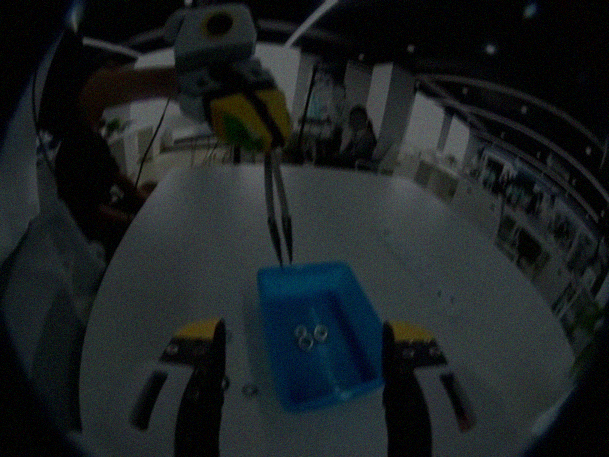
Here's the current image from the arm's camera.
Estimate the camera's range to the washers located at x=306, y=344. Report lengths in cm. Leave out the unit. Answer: 21.1
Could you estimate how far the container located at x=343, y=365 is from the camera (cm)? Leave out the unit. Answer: 19.2
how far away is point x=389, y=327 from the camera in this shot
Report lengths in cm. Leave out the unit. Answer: 13.6
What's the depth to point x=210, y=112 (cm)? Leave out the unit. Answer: 10.3
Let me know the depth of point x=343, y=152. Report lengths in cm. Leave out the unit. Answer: 214.4
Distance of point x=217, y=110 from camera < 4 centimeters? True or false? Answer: False.
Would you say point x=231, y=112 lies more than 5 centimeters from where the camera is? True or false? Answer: True.
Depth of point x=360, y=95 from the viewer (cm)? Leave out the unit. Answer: 370.4
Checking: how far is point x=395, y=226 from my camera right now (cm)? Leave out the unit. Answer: 49.7
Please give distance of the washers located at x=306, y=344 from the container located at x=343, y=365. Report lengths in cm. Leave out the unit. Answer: 5.2
